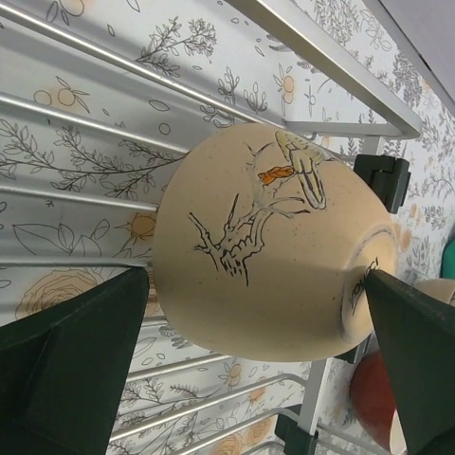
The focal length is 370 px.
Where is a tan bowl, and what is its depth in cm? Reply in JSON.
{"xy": [271, 232], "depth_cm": 13.0}
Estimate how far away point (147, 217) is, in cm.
18.9
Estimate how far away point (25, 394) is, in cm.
7.2
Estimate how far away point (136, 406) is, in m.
0.207
